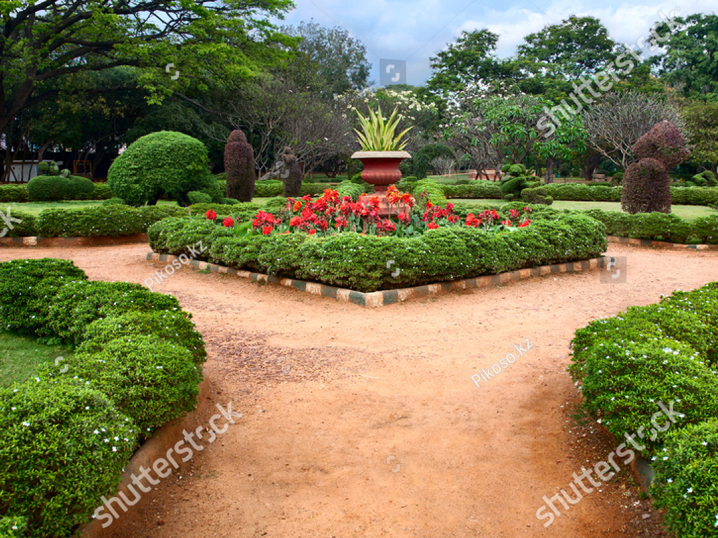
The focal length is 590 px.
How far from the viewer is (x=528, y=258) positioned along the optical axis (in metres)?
8.39

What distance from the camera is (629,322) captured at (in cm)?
441

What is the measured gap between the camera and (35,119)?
27623mm

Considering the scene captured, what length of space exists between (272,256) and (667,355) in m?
5.17

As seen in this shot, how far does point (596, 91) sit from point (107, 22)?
78.0 ft

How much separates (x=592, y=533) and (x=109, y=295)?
4.21 metres

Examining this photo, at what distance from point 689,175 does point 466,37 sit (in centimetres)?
1483

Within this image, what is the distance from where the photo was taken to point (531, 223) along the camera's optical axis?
9497mm

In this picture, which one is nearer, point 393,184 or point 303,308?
point 303,308

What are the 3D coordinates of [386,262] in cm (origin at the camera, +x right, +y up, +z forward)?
(33, 8, 700)

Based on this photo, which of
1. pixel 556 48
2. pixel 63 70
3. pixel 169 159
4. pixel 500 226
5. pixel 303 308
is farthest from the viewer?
pixel 556 48

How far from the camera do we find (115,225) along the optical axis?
1165 centimetres

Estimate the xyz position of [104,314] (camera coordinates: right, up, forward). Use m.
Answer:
(-2.08, -0.37, 4.91)

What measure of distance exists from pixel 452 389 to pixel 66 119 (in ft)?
90.9

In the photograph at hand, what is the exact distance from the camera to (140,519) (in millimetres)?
2959

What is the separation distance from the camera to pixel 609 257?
9804mm

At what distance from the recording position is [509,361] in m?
5.07

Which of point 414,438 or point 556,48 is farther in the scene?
point 556,48

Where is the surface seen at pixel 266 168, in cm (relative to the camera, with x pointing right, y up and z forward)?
(-485, 528, 3154)

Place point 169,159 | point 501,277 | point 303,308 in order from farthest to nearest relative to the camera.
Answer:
point 169,159 → point 501,277 → point 303,308

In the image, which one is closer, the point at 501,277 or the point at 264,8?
the point at 501,277

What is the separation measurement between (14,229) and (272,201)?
17.8 ft

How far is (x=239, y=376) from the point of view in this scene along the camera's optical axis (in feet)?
15.8
